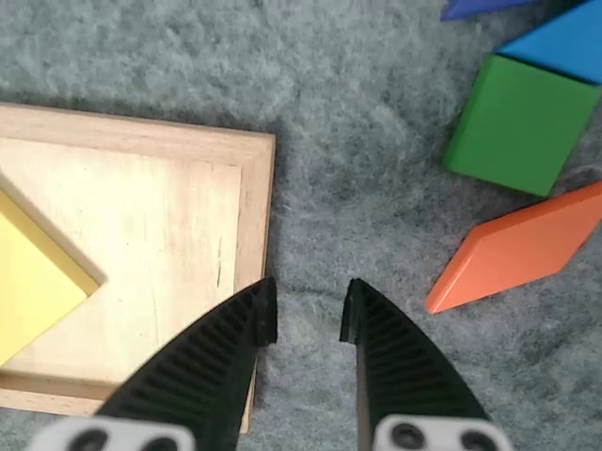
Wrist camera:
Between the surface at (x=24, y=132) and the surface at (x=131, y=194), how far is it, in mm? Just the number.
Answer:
36
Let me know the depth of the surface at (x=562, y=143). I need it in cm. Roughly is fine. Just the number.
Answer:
13
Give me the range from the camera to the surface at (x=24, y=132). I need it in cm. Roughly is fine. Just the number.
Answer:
13
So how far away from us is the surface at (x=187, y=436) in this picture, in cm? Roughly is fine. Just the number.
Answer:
7
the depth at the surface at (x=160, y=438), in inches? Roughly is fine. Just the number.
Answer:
3
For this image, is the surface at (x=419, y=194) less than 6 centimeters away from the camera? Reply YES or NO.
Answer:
NO
